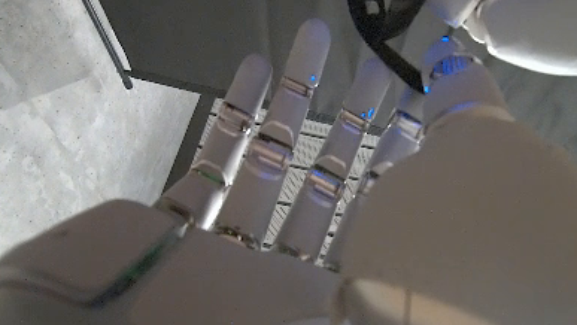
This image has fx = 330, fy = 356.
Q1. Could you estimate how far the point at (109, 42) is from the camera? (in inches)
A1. 34.1 in.

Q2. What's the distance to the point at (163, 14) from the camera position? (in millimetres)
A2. The point at (163, 14) sits about 766 mm away.

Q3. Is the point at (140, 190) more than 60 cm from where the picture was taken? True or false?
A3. True

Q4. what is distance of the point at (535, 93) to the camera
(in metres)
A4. Roughly 0.677 m from the viewpoint.

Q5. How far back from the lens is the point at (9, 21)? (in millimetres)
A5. The camera is 664 mm from the point at (9, 21).

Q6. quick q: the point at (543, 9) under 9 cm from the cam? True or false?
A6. False

